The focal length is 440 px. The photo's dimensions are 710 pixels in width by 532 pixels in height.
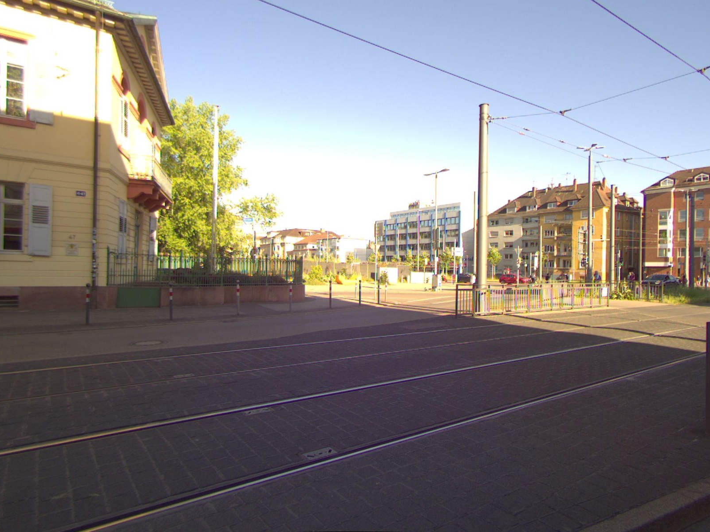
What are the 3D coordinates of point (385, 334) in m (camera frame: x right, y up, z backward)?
(0.65, -1.38, -9.21)

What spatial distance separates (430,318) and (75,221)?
36.6 feet

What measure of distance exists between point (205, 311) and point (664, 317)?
13671 mm

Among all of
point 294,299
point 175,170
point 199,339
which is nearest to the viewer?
point 199,339

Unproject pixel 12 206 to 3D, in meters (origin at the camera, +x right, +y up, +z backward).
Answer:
(-12.44, 2.08, -15.86)

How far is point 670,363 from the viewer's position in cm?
670

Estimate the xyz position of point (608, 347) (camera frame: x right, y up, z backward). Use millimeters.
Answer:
(4586, -1414, -7892)

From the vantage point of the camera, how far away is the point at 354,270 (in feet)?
177

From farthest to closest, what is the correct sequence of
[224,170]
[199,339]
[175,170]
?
1. [175,170]
2. [224,170]
3. [199,339]

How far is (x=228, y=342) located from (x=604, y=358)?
250 inches

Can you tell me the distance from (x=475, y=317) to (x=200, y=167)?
153ft

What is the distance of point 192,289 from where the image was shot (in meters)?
15.4

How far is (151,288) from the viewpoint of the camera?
14783 millimetres

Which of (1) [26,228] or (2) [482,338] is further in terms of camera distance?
(1) [26,228]

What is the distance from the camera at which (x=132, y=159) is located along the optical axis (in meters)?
17.7

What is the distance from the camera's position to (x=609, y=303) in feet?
57.4

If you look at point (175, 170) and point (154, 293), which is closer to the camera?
point (154, 293)

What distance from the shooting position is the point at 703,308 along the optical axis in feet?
54.6

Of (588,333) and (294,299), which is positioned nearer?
(588,333)

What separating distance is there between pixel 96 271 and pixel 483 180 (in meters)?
12.6

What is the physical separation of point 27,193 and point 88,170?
1751mm

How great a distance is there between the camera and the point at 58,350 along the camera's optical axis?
7.31m

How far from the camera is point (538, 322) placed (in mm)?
11484
